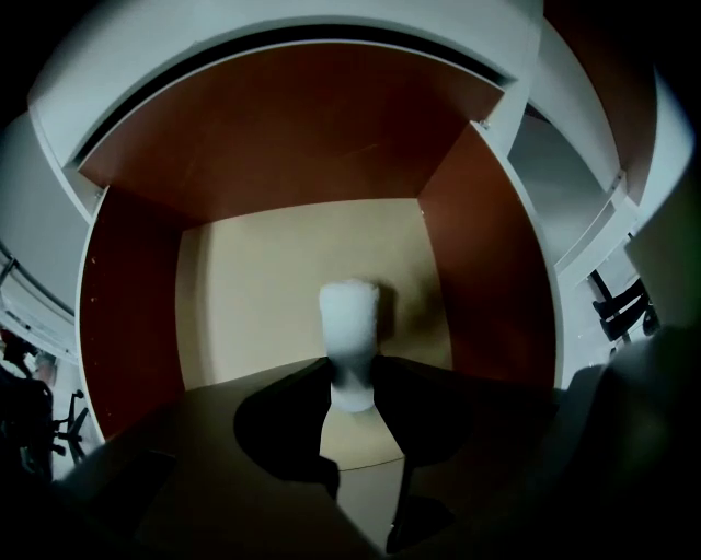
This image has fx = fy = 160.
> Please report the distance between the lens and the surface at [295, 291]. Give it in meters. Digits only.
0.15
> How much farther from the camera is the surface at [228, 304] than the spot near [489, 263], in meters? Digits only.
0.05
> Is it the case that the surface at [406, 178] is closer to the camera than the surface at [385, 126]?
No
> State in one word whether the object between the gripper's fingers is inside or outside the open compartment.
Inside
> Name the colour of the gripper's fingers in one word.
Black
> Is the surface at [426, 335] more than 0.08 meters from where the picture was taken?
Yes
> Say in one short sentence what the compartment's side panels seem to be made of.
They seem to be made of wood or a wood-like board.
